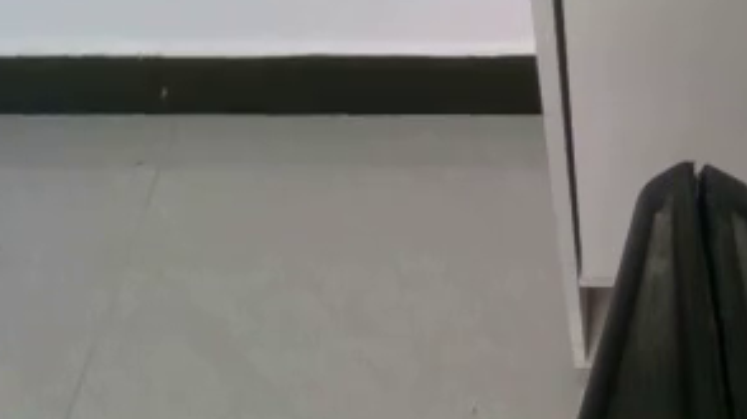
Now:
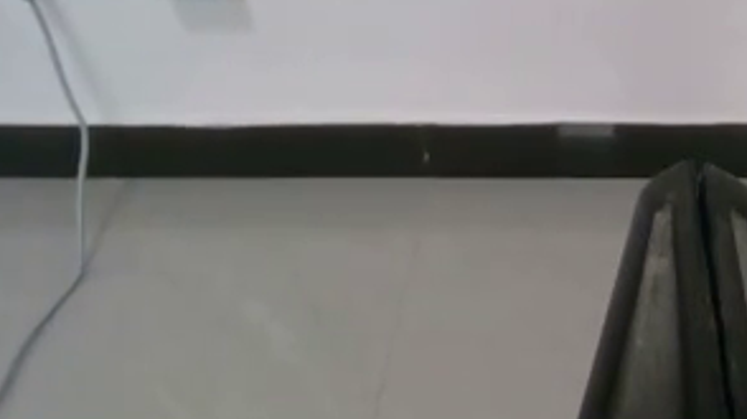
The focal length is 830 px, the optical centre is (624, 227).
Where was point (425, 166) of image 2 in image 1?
[157, 102]
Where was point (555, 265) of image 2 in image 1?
[297, 229]
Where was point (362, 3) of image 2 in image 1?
out of view
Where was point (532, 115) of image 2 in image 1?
[268, 45]
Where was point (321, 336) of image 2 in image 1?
[8, 318]
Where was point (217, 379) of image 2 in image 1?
out of view
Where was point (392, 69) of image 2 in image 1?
out of view
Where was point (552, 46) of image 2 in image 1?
out of view
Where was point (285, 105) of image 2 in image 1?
out of view
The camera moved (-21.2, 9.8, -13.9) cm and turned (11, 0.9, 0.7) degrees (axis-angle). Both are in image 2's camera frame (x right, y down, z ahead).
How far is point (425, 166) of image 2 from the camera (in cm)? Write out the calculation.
In image 1: (157, 102)
Lens distortion: small
With the camera's turn undone = (157, 102) rotated by (-11, -0.9, -0.7) degrees = (144, 268)
Shift in x = 144 - 425 = -281 px
Pixels from centre = 144 - 624 = -480 px
Depth = (focal length * move right - pixels from centre * move ahead) / shift = (830 * (-21.2) - (-480) * (-13.9)) / (-281) = (-17596 - 6672) / (-281) = -24268 / (-281) = 86.4 cm
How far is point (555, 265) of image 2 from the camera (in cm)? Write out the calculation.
In image 1: (297, 229)
Lens distortion: small
With the camera's turn undone = (297, 229) rotated by (-11, -0.9, -0.7) degrees = (276, 395)
Shift in x = 276 - 555 = -279 px
Pixels from centre = 276 - 624 = -348 px
Depth = (focal length * move right - pixels from centre * move ahead) / shift = (830 * (-21.2) - (-348) * (-13.9)) / (-279) = (-17596 - 4837.2) / (-279) = -22433.2 / (-279) = 80.4 cm
